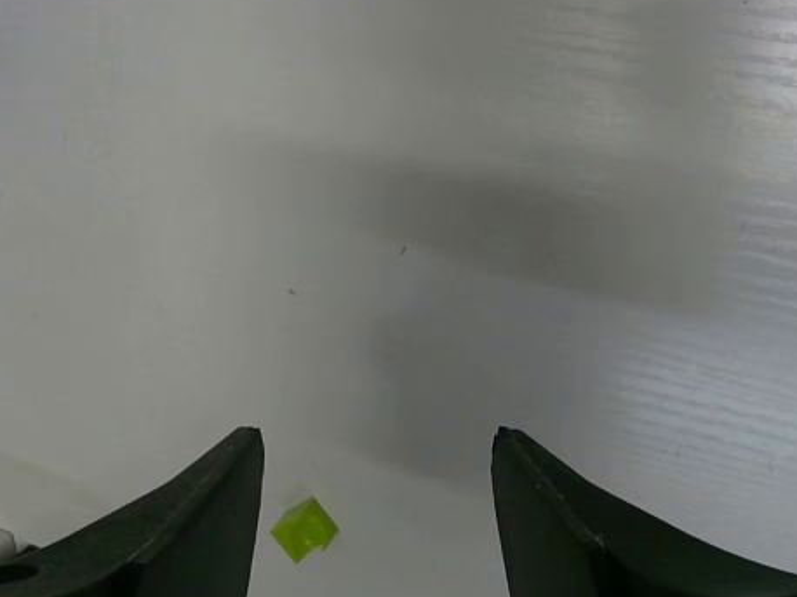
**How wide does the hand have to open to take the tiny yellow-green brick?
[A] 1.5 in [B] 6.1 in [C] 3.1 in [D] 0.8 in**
D

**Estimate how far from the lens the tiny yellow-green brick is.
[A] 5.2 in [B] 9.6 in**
B

